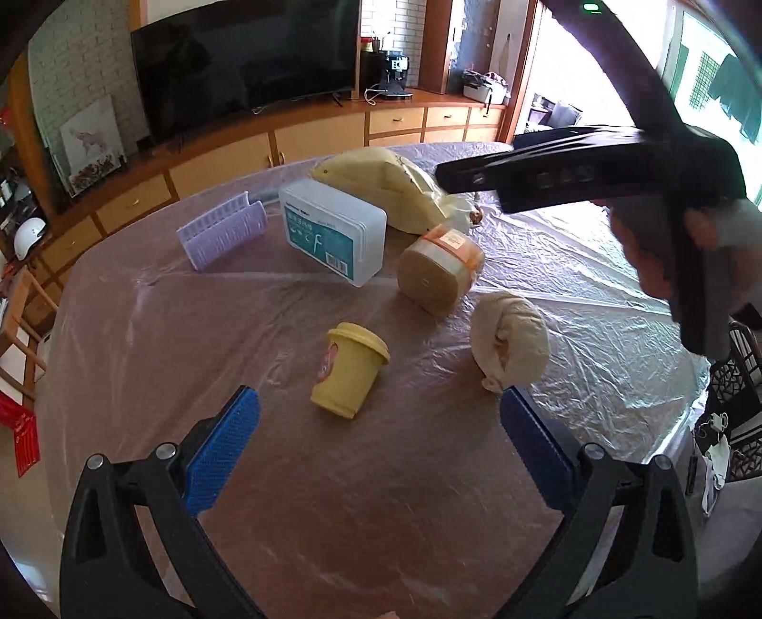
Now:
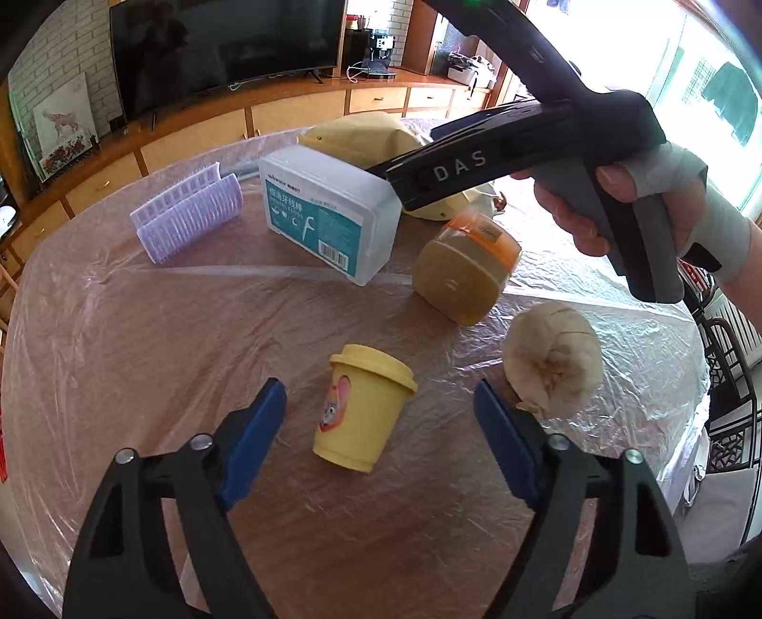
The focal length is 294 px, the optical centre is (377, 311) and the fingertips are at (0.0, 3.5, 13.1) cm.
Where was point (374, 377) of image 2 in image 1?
[357, 345]
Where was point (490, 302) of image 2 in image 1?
[456, 296]
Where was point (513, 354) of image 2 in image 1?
[476, 337]
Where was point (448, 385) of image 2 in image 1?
[422, 362]
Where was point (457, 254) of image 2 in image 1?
[428, 258]
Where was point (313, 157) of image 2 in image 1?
[319, 188]
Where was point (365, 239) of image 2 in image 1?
[357, 250]
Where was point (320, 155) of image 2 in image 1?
[324, 186]
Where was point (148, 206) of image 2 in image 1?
[191, 225]
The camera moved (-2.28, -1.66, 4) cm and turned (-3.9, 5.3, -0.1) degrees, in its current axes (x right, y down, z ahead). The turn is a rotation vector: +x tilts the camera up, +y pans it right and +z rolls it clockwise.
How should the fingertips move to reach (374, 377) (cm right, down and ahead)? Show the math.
Match in image 1: (357, 345)
Lens distortion: small
Corrected for the turn = (357, 345) rotated by (3.9, -5.3, 0.1) degrees = (330, 325)
Shift in y = 325 − 377 = -52 px
Pixels from centre = 325 − 311 = 14 px
Depth = (focal length × move down − pixels from centre × move ahead) ÷ shift = (294 × (-1.66) − 14 × 4) ÷ (-52) = (-488.04 − 56) ÷ (-52) = -544.04 ÷ (-52) = 10.5 cm
Right of the camera = (x − centre x) × depth ÷ focal length = (374 − 377) × 10.5 ÷ 294 = -0.1 cm
Down from the camera = (y − centre y) × depth ÷ focal length = (377 − 311) × 10.5 ÷ 294 = 2.4 cm
Offset = (right, down, depth) − fingertips = (-0.1, 2.4, 10.5) − (0.0, 3.5, 13.1) = (-0.1, -1.1, -2.6) cm
Between the fingers? maybe
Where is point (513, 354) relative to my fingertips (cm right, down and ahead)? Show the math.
Match in image 1: (476, 337)
Lens distortion: too large to triangulate
Depth ≈ 12.5 cm
Right of the camera ≈ 6.3 cm
Down from the camera ≈ 2.0 cm
Offset = (right, down, depth) − fingertips = (6.3, 2.0, 12.5) − (0.0, 3.5, 13.1) = (6.3, -1.5, -0.6) cm
Between the fingers? no
